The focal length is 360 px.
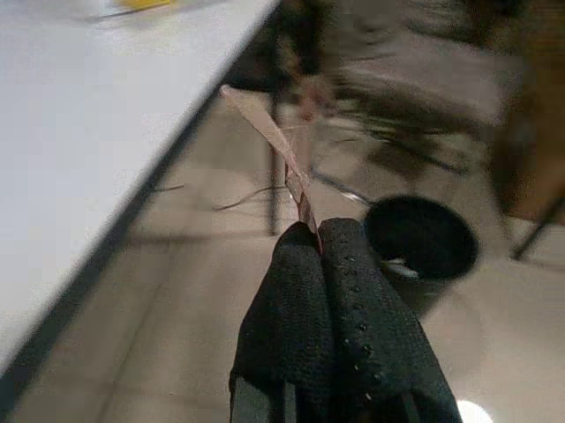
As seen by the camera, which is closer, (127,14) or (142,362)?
(127,14)

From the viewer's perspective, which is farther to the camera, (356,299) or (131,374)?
(131,374)

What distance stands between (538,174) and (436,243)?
410 mm

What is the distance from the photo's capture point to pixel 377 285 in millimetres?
68

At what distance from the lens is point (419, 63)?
36.86 inches

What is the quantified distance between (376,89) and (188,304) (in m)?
0.714

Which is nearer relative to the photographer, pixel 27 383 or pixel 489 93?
pixel 27 383

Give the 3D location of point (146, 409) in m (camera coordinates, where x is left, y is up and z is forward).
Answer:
(0.292, -0.415, 0.760)

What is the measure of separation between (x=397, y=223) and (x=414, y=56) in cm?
46.3

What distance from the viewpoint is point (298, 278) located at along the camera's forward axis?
6.8cm

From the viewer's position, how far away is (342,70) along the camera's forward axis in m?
0.932

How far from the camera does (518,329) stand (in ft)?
2.896

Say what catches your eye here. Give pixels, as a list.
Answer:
- thin brown paper scrap [276, 137]

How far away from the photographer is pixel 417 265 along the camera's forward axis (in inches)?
36.55

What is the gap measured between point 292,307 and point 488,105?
0.921 meters

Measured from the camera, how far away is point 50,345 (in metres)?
0.141

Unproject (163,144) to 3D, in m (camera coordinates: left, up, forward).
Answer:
(0.069, 0.039, 0.206)

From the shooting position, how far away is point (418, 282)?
27.86 inches
